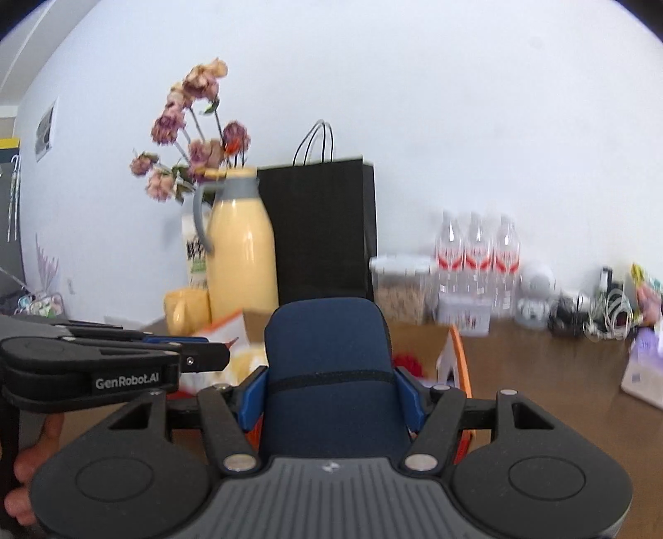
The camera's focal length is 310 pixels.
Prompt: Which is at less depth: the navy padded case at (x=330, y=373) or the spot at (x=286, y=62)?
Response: navy padded case at (x=330, y=373)

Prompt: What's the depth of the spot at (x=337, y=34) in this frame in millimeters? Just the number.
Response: 568

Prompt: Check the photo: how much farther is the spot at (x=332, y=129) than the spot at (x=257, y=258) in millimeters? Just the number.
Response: 103

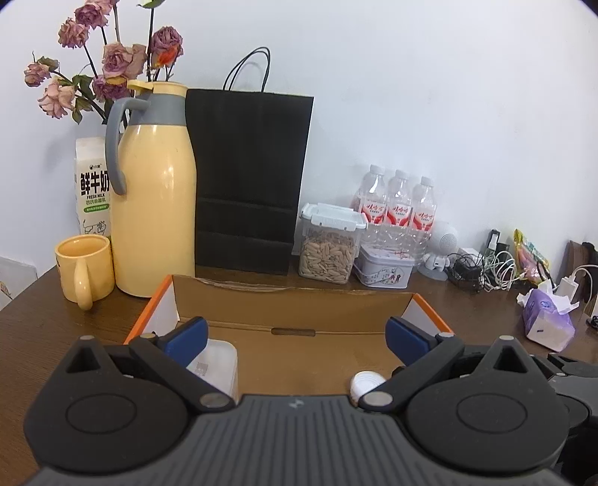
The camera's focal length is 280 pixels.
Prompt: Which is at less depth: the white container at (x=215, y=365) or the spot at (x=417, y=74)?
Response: white container at (x=215, y=365)

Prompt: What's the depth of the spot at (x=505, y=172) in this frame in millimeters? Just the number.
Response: 602

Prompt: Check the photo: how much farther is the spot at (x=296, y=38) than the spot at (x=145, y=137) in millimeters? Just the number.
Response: 162

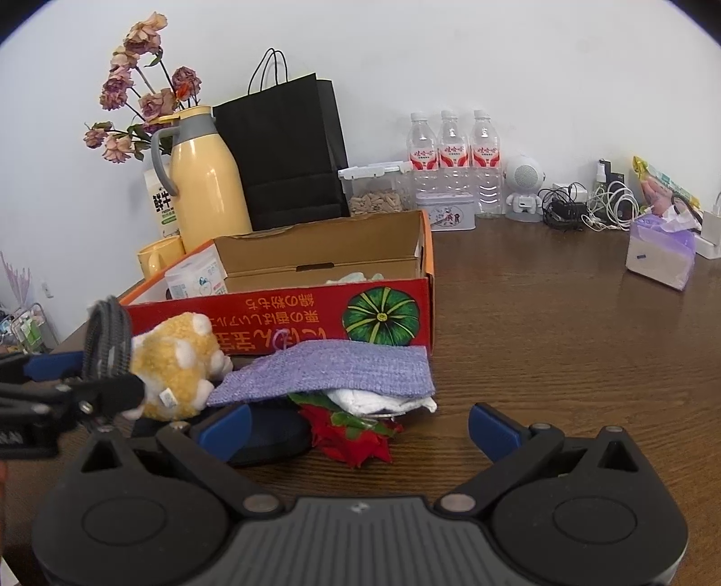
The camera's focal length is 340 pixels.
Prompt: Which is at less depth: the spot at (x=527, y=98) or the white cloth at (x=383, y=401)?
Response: white cloth at (x=383, y=401)

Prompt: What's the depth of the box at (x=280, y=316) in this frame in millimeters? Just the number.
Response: 266

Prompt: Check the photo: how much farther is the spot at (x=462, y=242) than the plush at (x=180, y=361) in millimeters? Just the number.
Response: 326

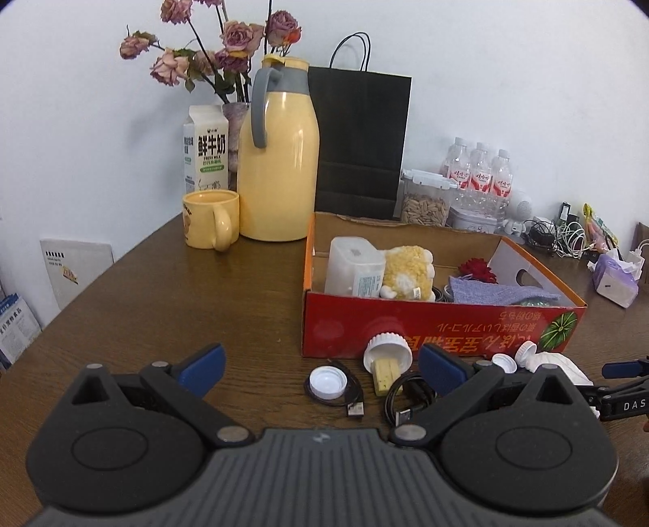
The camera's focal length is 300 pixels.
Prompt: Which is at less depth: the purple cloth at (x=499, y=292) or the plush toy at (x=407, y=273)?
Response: plush toy

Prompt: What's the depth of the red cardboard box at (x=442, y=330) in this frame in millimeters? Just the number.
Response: 254

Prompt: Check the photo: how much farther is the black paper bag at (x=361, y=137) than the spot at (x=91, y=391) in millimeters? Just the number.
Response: 492

